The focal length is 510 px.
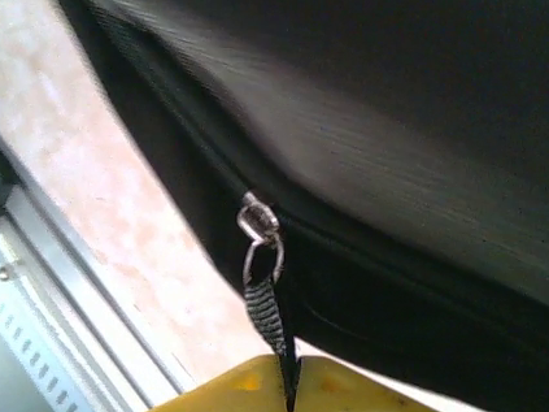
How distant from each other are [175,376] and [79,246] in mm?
96

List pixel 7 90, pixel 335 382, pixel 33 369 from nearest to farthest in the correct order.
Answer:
pixel 335 382
pixel 7 90
pixel 33 369

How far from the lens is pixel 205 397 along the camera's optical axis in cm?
7.4

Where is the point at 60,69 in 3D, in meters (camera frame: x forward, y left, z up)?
(0.284, 0.119, 0.076)

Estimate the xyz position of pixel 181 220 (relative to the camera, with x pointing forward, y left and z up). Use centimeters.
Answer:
(26.0, 4.7, -0.7)

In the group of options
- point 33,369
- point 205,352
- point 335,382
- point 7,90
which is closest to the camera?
point 335,382

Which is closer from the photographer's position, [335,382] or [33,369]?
[335,382]

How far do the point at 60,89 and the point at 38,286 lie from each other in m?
0.13

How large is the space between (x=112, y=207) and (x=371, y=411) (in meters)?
0.24

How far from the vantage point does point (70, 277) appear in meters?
0.32

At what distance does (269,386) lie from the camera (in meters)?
0.08

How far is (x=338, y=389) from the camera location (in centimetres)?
7.5

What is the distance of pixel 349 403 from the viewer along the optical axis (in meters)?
0.07

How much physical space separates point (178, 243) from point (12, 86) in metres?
0.15

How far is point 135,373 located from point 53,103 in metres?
0.16

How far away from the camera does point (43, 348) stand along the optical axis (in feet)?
1.15

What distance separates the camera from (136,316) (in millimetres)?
294

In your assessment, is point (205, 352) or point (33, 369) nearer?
point (205, 352)

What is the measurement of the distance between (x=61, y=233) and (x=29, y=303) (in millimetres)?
70

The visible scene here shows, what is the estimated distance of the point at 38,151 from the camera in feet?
1.01

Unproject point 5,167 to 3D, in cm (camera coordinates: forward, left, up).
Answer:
(32.7, 17.0, 2.5)

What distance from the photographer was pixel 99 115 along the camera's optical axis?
0.906ft
